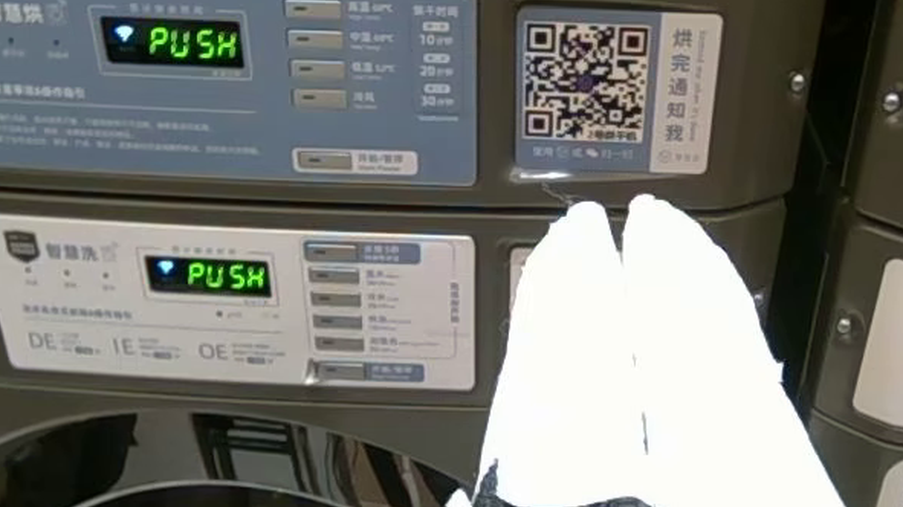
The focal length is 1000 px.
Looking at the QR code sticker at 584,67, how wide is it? 63 mm
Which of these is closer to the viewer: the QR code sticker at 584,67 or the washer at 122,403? The QR code sticker
